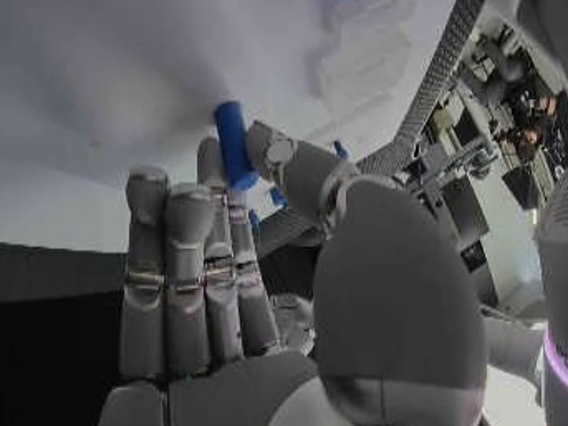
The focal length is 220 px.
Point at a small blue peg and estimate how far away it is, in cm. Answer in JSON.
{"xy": [231, 140], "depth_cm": 10.8}
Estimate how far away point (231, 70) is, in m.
0.105
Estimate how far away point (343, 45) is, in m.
0.118
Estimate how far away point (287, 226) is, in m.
0.509
